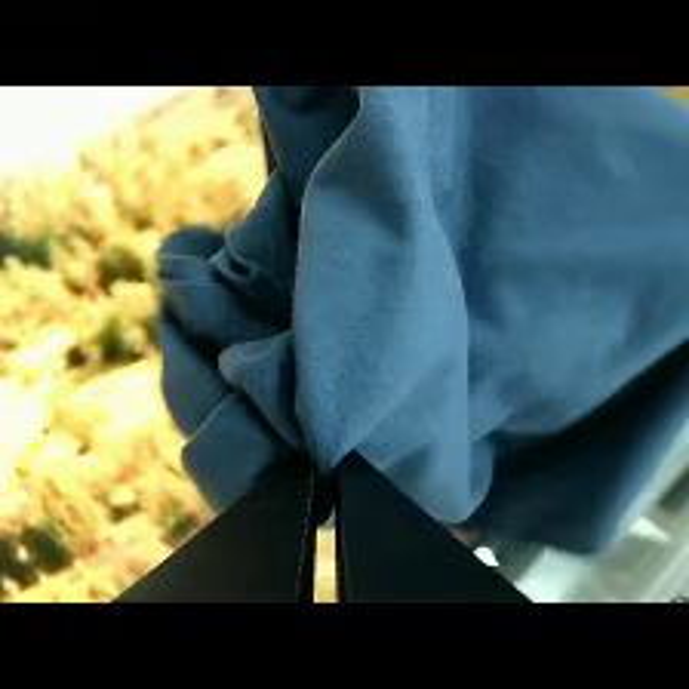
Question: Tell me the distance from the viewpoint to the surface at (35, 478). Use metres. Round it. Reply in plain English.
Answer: Looks like 0.34 m.

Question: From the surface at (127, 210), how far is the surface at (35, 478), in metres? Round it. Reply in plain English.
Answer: roughly 0.13 m

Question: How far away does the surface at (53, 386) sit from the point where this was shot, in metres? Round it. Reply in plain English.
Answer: 0.34 m or so.

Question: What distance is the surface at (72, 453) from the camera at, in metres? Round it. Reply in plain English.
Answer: Somewhere near 0.34 m.

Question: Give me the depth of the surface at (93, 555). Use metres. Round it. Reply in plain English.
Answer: Maybe 0.35 m.

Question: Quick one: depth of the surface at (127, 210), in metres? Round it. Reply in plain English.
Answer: That's 0.35 m.

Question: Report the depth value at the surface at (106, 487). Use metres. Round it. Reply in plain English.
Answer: 0.35 m from the camera.

